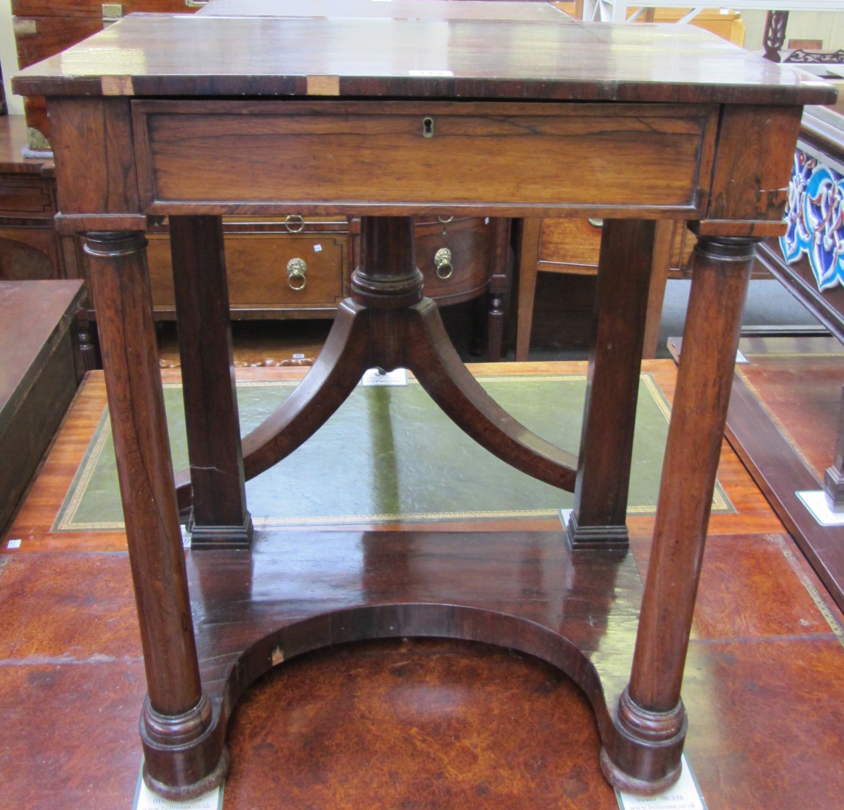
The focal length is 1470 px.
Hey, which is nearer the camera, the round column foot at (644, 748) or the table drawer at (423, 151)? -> table drawer
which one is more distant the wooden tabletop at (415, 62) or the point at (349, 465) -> point at (349, 465)
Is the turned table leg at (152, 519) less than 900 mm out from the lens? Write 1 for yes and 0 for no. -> 0
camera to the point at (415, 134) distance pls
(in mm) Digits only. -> 1161
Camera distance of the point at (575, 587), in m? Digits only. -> 1.617
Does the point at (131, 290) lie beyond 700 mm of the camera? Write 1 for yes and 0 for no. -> 1
